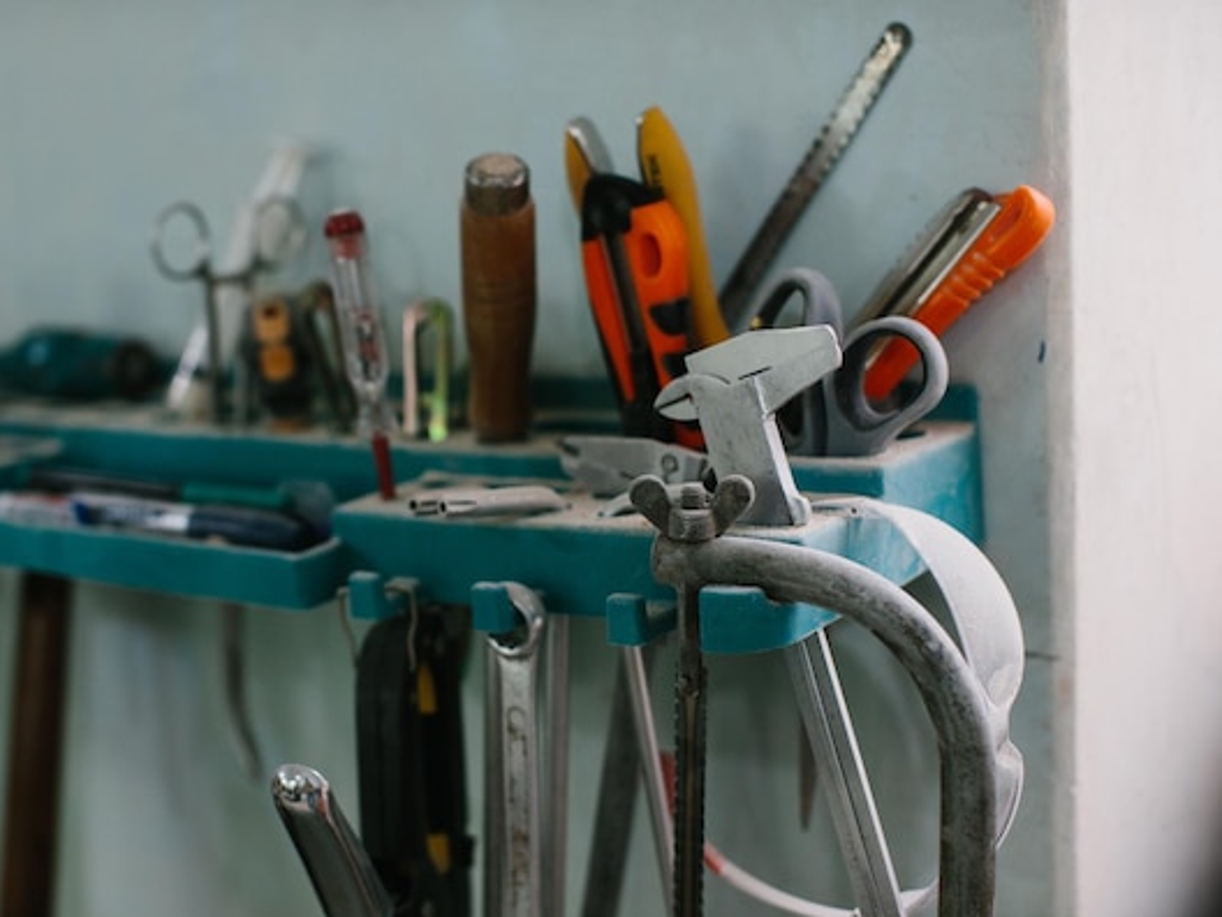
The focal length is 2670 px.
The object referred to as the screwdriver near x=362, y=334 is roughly 127 millimeters long.
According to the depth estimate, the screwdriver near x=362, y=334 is 1160 millimeters from the camera.
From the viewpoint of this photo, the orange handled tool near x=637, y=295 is 1099 millimeters away.
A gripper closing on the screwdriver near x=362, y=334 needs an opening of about 16 millimeters.
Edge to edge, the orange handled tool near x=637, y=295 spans 41 millimeters.
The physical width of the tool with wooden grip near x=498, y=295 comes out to 31 millimeters.
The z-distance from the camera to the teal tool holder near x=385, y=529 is 1115 millimeters.
